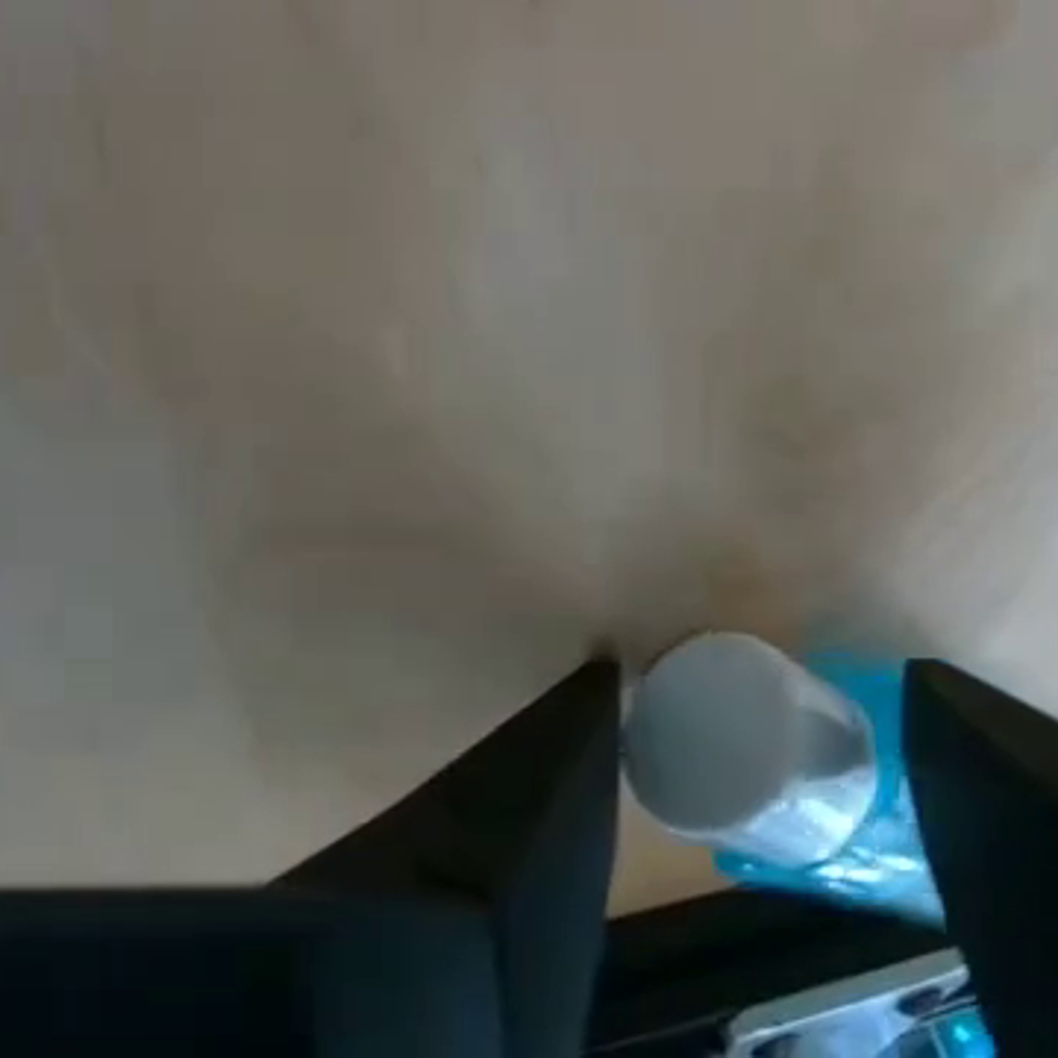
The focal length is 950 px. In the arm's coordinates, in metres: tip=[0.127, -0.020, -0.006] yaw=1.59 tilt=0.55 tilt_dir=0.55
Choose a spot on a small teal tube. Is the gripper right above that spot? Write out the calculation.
Small teal tube: pixel (818, 839)
Where the gripper would land: (761, 693)
Error right in the image ≈ 0.001 m
Error up in the image ≈ -0.005 m
Image right, in the arm's axes = (cos(yaw), sin(yaw)) = (cos(1.59), sin(1.59)) = (-0.019, 1.000)
Image up, in the arm's axes = (-sin(yaw), cos(yaw)) = (-1.000, -0.019)
Move = error right · image right + error up · image up = 0.001 · (-0.019, 1.000) + (-0.005) · (-1.000, -0.019) = (0.005, 0.001) m
Goal = tip + move = (0.127, -0.020) + (0.005, 0.001) = (0.132, -0.019) m
Length of the move = √(0.005² + 0.001²) = 0.005 m
Lined up (within 0.02 m)? 0.005 < 0.02, so yes
